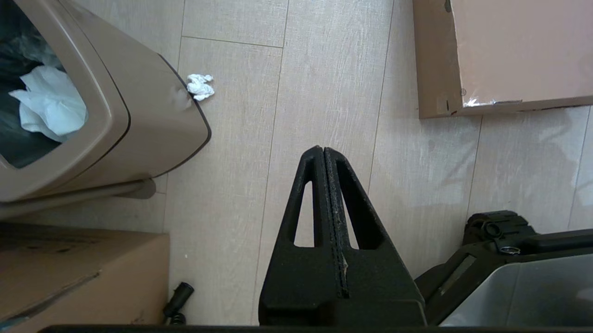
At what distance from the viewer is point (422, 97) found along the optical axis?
1.771ft

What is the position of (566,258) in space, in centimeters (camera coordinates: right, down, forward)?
(34.5, 11.1, 38.0)

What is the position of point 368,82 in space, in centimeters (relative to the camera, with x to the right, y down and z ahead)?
(13.0, -16.2, 54.6)

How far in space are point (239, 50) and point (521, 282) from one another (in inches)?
22.25

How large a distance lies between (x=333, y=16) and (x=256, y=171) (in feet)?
1.028

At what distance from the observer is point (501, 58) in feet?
1.428

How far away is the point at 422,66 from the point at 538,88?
17.5cm

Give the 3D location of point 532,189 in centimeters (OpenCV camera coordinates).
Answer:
(43.9, 3.3, 55.3)

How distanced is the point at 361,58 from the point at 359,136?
0.139m

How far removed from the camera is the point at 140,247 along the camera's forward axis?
0.534m

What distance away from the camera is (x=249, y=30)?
0.547 m

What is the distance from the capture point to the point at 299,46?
54.2cm

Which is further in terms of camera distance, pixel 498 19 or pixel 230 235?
pixel 230 235

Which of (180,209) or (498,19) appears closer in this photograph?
(498,19)

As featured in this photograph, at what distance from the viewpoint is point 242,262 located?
59.2 cm

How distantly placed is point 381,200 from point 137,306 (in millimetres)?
476

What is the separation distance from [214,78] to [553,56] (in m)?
0.547

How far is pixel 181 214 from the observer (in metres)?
0.601

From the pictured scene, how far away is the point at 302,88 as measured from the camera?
54.9cm

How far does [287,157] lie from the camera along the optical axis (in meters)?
0.560
